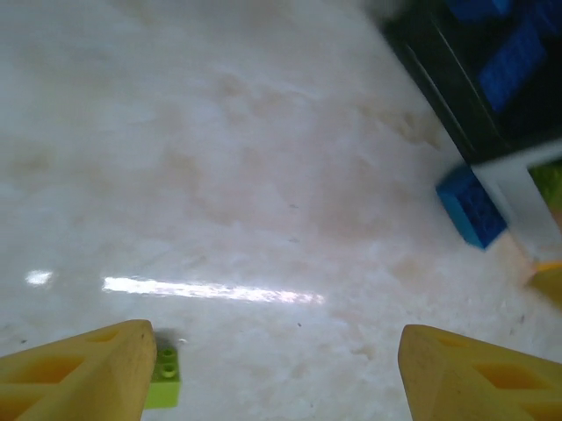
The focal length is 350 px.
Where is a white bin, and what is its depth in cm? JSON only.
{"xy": [525, 186], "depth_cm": 24.4}
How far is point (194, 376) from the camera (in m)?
0.252
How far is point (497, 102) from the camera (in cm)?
24.3
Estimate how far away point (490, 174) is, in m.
0.244
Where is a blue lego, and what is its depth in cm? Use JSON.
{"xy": [472, 205], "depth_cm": 26.3}
